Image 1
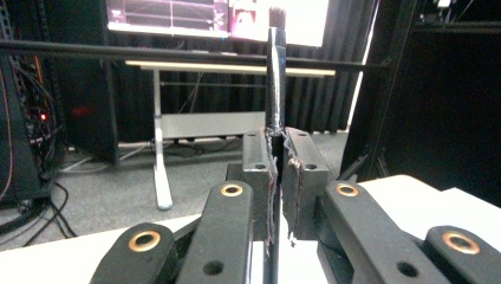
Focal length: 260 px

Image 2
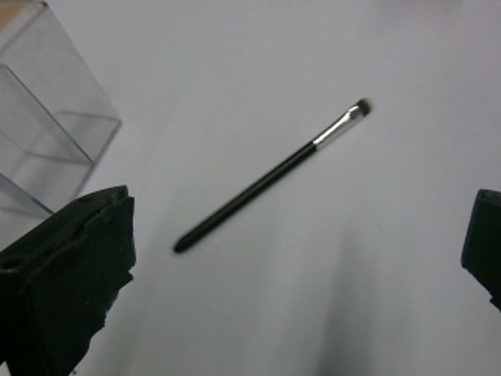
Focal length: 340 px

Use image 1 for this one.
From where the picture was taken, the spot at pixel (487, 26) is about 99.9 cm away.
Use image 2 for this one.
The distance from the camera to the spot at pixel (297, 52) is 26.7 cm.
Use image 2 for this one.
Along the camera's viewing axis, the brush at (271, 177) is 20.3 cm out.
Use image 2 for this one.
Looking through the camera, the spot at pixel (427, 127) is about 21.1 cm away.
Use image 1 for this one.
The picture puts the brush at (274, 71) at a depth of 10.0 cm.
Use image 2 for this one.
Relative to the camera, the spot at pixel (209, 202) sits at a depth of 20.3 cm.
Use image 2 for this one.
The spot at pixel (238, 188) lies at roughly 20.6 cm from the camera.
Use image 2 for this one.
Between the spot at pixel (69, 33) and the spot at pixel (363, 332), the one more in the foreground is the spot at pixel (363, 332).
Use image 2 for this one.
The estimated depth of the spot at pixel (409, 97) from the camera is 22.6 cm.
